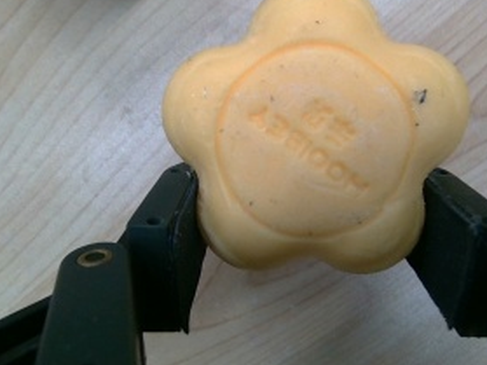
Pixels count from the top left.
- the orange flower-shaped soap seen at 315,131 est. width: 5.6 cm
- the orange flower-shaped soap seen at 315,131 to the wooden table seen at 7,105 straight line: 11.7 cm
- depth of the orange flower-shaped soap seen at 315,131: 6.6 cm
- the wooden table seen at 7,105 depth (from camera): 12.9 cm
